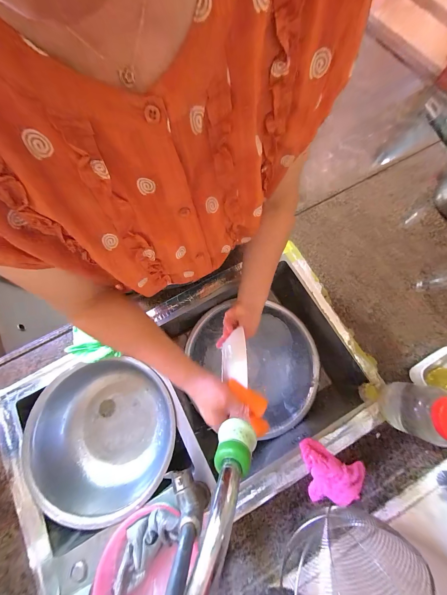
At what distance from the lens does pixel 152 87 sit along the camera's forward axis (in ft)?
0.504

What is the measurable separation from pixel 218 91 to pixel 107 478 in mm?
757

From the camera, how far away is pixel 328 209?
642 mm

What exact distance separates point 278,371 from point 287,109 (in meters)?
0.586

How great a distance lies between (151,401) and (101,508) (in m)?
0.224

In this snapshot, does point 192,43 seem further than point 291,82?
No

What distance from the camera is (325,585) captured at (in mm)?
255

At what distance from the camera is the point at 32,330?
2.655 feet

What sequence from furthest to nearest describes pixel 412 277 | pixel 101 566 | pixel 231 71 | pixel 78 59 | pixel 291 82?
pixel 412 277, pixel 101 566, pixel 291 82, pixel 231 71, pixel 78 59

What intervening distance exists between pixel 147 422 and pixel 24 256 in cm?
54.0

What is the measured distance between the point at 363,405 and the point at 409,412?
83mm

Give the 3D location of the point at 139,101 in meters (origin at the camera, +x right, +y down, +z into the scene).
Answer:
(-0.060, -0.141, 0.155)

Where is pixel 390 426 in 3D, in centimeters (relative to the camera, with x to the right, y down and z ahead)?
(36.7, 28.4, 47.4)

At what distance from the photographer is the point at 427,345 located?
52.9 cm

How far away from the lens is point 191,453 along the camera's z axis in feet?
1.563

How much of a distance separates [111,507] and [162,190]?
64.9 centimetres

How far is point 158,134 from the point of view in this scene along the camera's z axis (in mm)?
173

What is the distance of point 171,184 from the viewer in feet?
0.681

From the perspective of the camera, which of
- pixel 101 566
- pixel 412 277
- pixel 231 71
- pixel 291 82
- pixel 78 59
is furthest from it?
pixel 412 277

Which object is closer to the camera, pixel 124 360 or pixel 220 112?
pixel 220 112

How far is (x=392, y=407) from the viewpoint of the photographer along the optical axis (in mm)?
474

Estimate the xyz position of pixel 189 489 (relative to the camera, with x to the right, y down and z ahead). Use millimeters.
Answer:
(-65, 365, 410)

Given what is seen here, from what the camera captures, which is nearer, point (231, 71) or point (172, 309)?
point (231, 71)
